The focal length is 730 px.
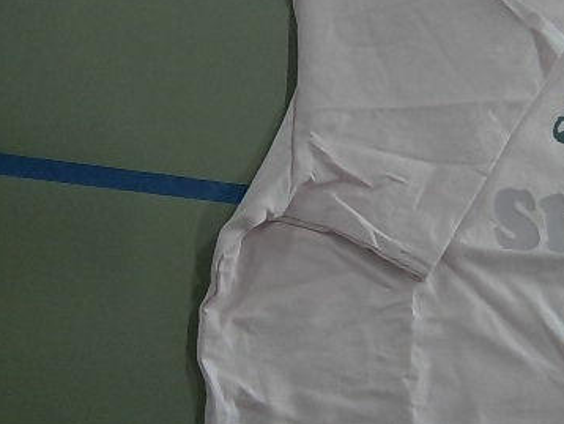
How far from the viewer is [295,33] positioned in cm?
38.2

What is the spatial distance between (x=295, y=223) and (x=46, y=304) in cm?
11.6

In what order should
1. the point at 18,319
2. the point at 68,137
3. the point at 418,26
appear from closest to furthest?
the point at 18,319 → the point at 68,137 → the point at 418,26

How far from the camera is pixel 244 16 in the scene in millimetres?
380

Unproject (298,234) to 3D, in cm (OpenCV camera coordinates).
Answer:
(0.8, 1.1, 35.6)

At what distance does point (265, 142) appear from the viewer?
365 millimetres

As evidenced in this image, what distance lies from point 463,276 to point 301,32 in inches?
5.98

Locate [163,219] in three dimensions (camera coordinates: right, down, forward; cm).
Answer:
(-5.5, 0.3, 34.7)

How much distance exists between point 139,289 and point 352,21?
17.8 cm

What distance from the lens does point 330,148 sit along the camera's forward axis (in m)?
0.368

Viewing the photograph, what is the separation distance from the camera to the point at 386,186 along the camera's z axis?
0.368 meters

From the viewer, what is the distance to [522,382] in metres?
0.357

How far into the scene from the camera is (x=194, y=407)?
0.330 meters

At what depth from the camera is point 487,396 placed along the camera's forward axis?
352 millimetres

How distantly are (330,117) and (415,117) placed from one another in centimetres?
4.7

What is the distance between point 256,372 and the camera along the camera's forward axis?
0.336 metres

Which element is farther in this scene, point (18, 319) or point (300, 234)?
point (300, 234)

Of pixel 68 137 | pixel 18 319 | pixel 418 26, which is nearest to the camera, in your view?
pixel 18 319

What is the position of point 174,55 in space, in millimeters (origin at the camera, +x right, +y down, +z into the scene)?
(-53, -78, 368)

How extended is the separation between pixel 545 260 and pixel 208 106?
191 millimetres

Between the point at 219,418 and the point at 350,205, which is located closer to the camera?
the point at 219,418

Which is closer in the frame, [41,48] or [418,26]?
[41,48]

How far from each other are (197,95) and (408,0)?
0.432 feet
